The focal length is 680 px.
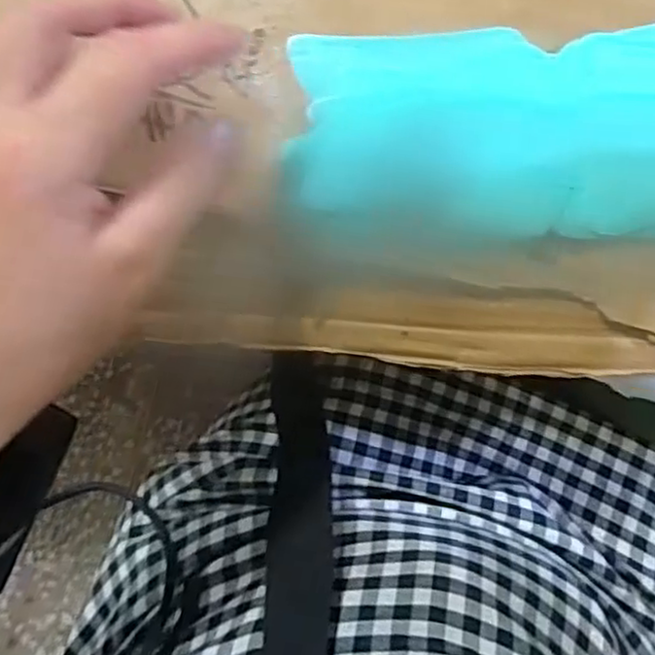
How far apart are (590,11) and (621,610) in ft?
1.070

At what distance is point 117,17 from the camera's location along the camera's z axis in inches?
8.48

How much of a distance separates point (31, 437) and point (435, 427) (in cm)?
24.8

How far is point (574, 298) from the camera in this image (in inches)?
11.58

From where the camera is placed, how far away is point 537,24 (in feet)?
0.925

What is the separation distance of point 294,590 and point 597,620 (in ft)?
0.522

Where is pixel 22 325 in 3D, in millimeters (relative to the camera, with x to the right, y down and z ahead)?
(-86, -4, 210)

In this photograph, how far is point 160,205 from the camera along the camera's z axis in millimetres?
221

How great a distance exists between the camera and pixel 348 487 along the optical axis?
0.419 metres

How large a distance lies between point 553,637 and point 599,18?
0.298m

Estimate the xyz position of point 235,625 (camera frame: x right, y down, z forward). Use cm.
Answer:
(-4.0, 13.5, 36.4)

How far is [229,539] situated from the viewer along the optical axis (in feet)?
1.351

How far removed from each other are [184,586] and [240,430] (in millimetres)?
91

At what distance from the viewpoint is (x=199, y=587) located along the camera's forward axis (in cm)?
39.9

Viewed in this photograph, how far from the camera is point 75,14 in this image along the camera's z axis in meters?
0.205

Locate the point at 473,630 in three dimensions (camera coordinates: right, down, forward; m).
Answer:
(0.070, 0.134, 0.339)

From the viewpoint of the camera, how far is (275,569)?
35.0cm
